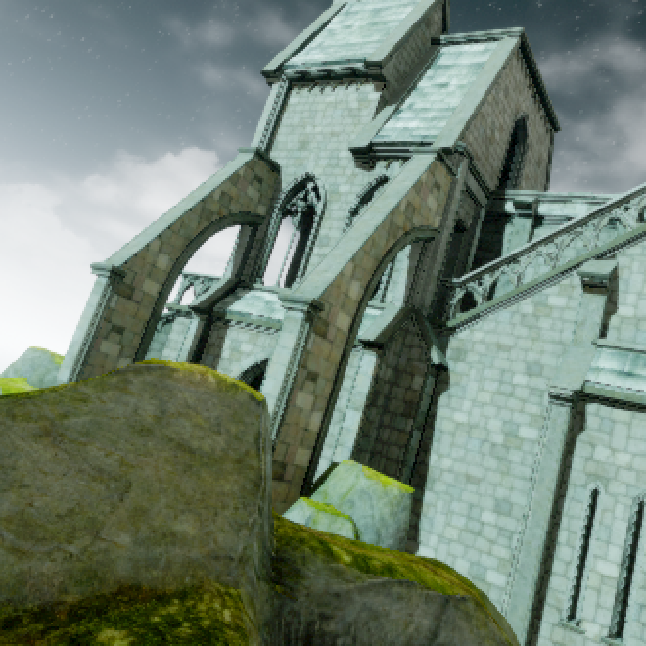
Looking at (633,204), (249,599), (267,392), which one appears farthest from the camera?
(633,204)

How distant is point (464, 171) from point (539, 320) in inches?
212

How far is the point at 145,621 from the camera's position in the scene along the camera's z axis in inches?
187

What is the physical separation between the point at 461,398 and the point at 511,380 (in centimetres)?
150

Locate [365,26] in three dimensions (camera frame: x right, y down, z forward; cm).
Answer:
(173, -1179, 2420)

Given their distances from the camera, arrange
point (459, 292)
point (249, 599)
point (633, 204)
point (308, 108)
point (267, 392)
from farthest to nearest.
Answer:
point (308, 108) > point (459, 292) > point (633, 204) > point (267, 392) > point (249, 599)

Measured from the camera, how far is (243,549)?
18.6 feet

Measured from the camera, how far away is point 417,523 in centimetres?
1701

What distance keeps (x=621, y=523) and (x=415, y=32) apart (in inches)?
709

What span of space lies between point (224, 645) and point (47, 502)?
5.98 feet

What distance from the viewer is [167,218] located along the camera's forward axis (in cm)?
1968

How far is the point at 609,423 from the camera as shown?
1426 cm

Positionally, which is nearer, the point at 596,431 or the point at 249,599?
the point at 249,599

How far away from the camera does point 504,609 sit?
13.8 m

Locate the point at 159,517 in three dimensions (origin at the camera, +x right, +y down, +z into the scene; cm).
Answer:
(-136, 163, 548)

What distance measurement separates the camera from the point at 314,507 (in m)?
13.1

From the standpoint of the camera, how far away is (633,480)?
13668mm

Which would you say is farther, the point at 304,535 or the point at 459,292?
the point at 459,292

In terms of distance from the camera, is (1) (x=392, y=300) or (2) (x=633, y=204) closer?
(2) (x=633, y=204)

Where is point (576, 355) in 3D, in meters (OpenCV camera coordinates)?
(6.41, 0.79, 15.42)

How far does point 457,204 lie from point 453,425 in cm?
694

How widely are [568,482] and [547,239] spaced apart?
6733mm

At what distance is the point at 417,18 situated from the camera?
2241 cm
